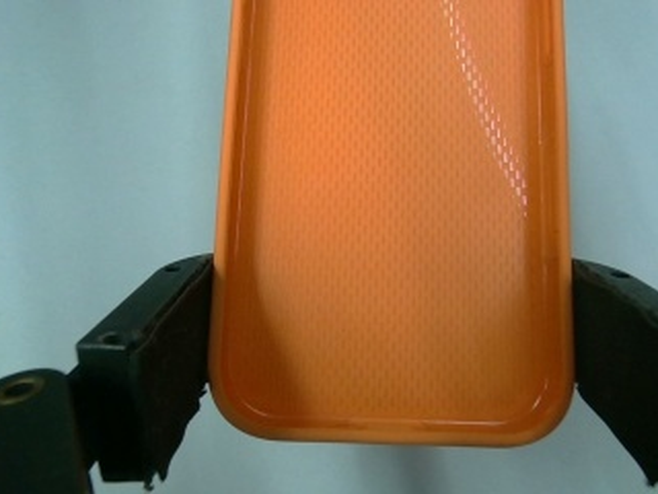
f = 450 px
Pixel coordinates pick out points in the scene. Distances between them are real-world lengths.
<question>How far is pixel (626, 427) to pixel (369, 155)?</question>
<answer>6.7 cm</answer>
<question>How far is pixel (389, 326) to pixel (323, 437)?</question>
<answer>2.4 cm</answer>
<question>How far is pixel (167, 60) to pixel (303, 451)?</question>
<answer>16.1 cm</answer>
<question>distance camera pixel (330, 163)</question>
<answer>9.3 cm</answer>
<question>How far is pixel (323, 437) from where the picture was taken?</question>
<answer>8.2 cm</answer>
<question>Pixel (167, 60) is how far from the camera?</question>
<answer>18.5 cm</answer>
